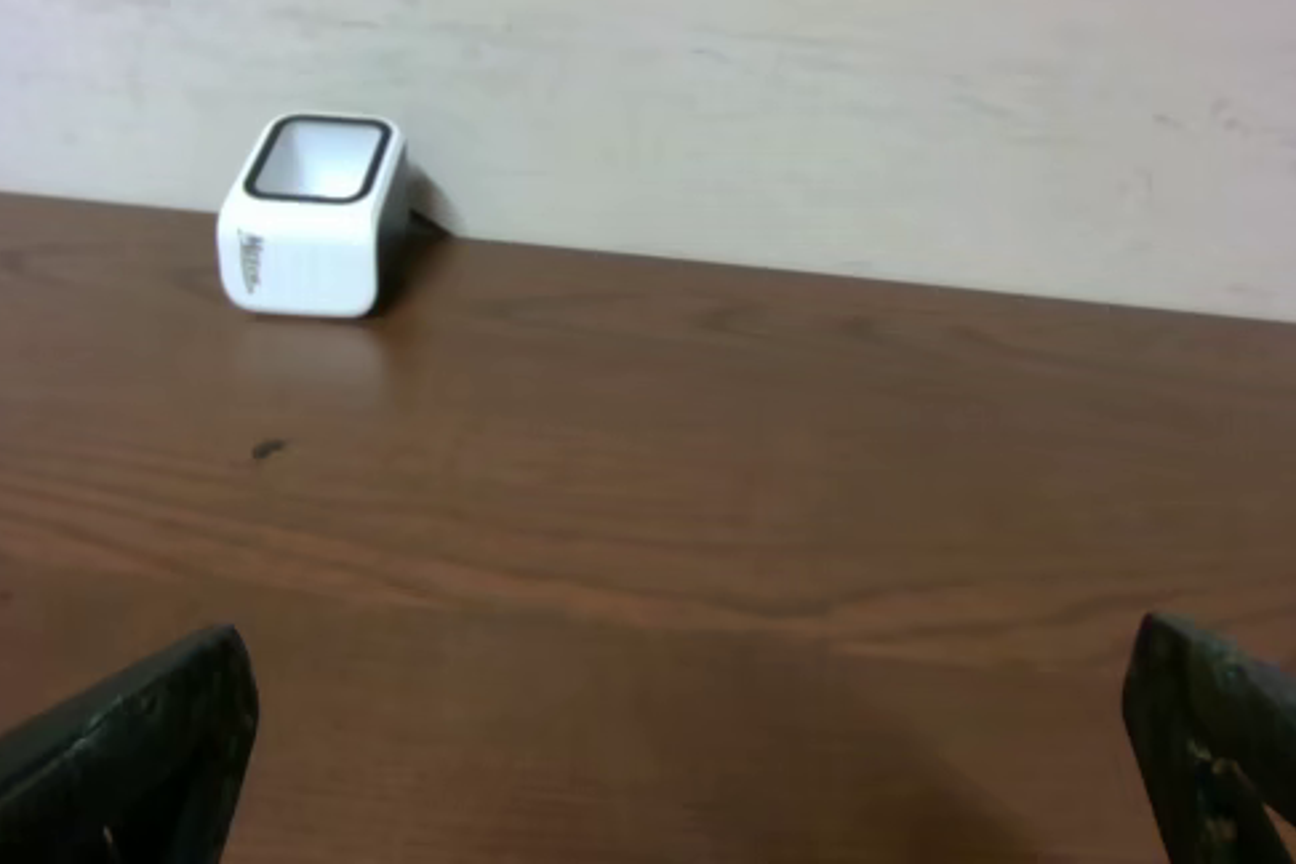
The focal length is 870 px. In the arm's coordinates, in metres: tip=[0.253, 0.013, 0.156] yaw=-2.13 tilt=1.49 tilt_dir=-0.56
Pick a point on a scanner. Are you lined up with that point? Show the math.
Scanner: at (316, 217)
Spot straight below the gripper: below the image
Gap right in the image ~ -0.196 m
Gap up in the image ~ 0.388 m
Image right, in the arm's axes = (cos(yaw), sin(yaw)) = (cos(-2.13), sin(-2.13)) = (-0.531, -0.848)
Image up, in the arm's axes = (-sin(yaw), cos(yaw)) = (0.848, -0.531)
Move = gap right * image right + gap up * image up = -0.196 * (-0.531, -0.848) + 0.388 * (0.848, -0.531) = (0.433, -0.040) m
Target = tip + move = (0.253, 0.013) + (0.433, -0.040) = (0.686, -0.027) m
Distance to move = sqrt(0.433**2 + (-0.040)**2) = 0.435 m
Lined up (within 0.02 m)? 0.435 >= 0.02, so no
